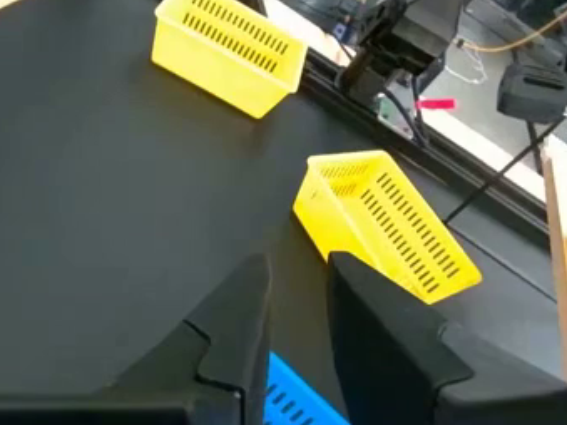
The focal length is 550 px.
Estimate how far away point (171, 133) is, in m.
0.495
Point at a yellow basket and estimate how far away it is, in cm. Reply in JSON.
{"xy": [193, 52], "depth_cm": 53.6}
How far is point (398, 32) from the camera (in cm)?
58.2
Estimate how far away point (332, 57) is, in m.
0.742
